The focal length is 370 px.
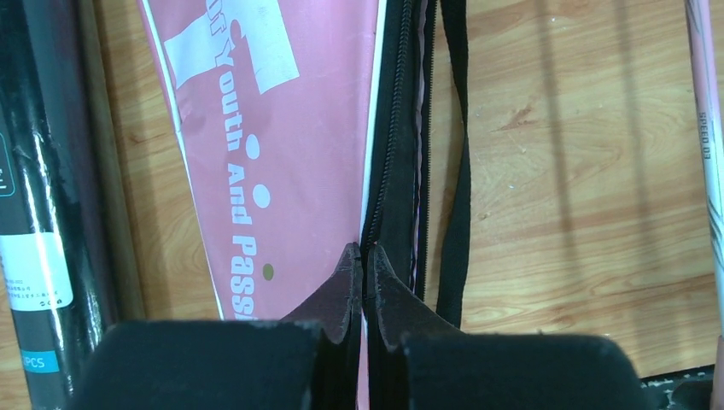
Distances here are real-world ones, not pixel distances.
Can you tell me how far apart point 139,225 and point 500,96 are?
0.26m

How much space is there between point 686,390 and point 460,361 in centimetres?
33.7

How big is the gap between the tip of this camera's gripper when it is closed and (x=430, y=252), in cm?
11.4

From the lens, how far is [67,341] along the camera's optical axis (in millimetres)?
209

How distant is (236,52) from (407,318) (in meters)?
0.18

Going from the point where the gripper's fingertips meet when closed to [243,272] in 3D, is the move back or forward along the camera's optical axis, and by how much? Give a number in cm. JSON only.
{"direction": "forward", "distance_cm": 6.4}

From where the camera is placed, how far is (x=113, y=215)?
0.759 feet

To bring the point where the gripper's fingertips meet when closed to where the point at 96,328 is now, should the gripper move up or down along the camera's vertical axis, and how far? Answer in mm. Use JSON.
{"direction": "down", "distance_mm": 54}

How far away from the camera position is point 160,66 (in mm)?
232

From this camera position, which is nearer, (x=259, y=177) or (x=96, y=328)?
(x=259, y=177)

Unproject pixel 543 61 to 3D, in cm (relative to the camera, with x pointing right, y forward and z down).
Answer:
(11.0, 23.1, -9.3)

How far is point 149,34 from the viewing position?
0.23 m

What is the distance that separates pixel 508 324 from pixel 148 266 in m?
0.26

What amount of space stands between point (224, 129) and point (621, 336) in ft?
0.98

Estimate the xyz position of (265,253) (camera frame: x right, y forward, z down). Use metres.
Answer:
(-0.056, 0.201, 0.024)

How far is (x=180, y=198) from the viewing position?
0.26 meters

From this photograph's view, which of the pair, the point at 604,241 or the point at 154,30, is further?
the point at 604,241

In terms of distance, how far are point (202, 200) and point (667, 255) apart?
1.016 feet

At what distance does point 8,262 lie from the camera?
0.660 feet

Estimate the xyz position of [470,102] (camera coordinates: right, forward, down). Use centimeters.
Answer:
(6.5, 23.7, -6.9)

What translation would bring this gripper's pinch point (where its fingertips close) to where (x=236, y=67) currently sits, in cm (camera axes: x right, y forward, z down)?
(-6.9, 4.7, -9.3)

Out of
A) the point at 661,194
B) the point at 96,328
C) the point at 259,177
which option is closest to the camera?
the point at 259,177

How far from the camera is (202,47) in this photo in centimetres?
21.2

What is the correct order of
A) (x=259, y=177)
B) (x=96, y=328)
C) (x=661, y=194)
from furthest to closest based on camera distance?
1. (x=661, y=194)
2. (x=96, y=328)
3. (x=259, y=177)

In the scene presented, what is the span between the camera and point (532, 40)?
0.23m

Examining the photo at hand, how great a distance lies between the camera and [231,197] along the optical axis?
0.21 meters
